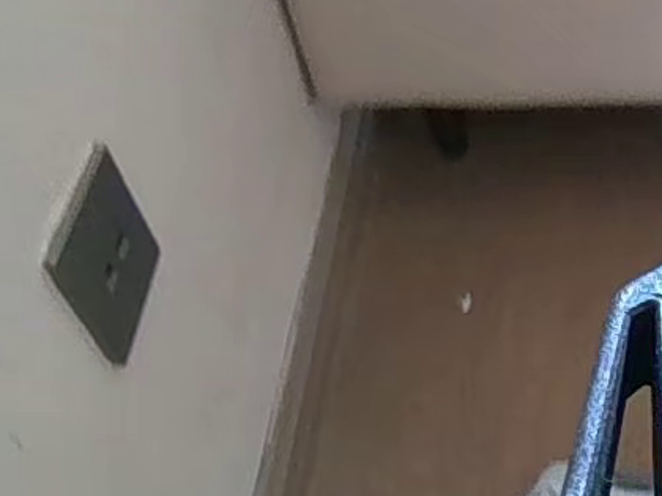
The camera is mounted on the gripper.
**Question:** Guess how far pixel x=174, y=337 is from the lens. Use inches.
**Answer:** 26.1

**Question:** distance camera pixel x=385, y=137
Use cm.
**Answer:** 113.3

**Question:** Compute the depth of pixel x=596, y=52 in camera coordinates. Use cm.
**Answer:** 85.6

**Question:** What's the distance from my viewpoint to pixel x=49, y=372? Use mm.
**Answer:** 529

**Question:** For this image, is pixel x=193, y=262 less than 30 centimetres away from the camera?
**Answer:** no

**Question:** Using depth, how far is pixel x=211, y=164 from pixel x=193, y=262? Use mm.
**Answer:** 74

